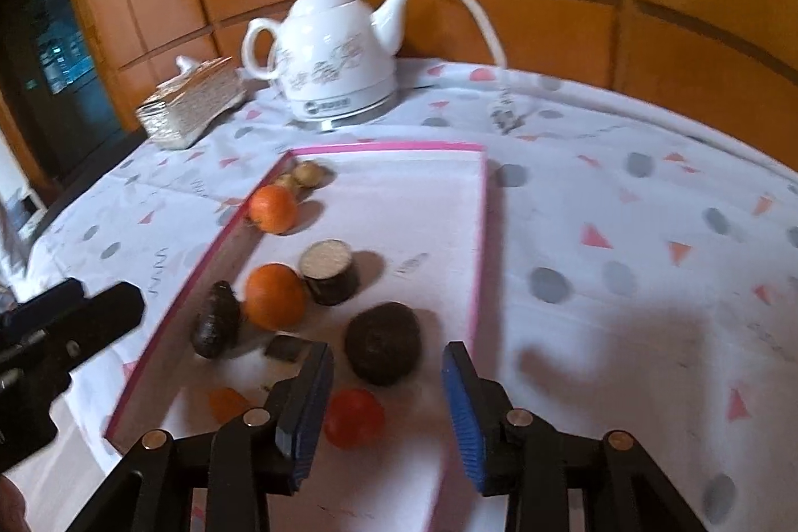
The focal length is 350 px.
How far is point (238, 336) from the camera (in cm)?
21.3
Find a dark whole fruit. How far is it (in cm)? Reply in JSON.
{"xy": [383, 346], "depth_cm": 16.9}
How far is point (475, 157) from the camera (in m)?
0.274
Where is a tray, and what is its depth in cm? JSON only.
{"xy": [408, 204], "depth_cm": 27.7}
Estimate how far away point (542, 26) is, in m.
0.339
